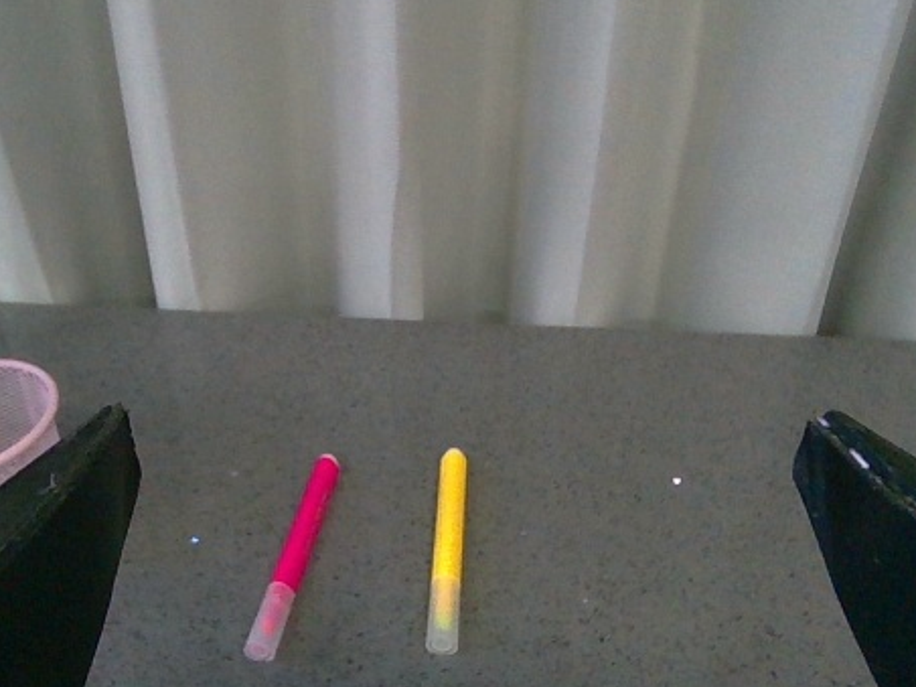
Question: What's the left-right separation from the fingertips to the pink pen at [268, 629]? Answer in inches. Roughly is fine. Number only. Count right as positive.
Answer: -3

Question: Robot self-check: advance 3 inches in gripper direction; still short of the pink pen?
Answer: yes

Question: which way in the cam pic up or down so the jaws face the pink pen
Answer: down

